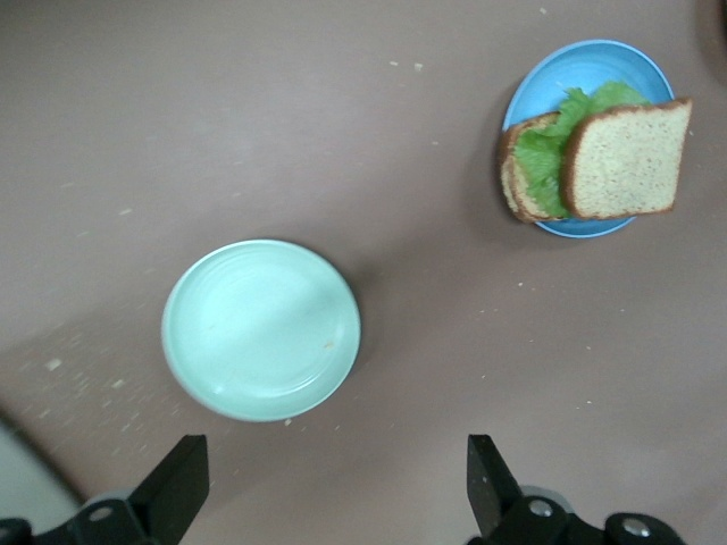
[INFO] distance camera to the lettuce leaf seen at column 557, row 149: 421 mm
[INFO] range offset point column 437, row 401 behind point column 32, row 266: 95 mm
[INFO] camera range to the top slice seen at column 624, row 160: 419 mm
